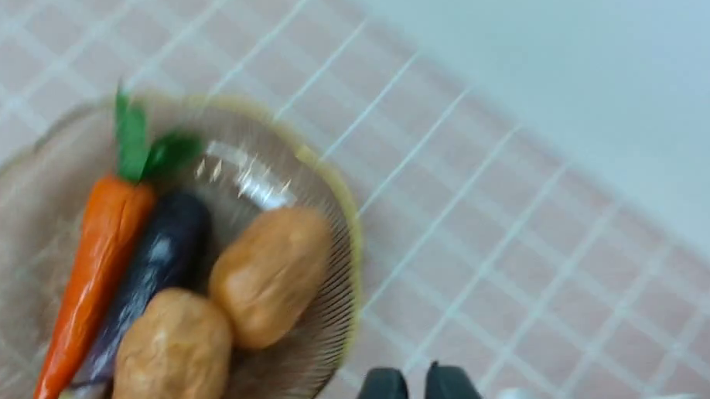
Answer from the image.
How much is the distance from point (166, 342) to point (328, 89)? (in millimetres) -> about 245 mm
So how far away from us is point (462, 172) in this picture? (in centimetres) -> about 51.3 cm
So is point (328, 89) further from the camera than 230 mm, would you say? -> yes
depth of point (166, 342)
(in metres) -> about 0.367 m
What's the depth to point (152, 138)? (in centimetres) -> about 46.5 cm
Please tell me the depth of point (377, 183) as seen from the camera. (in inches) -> about 19.7 in
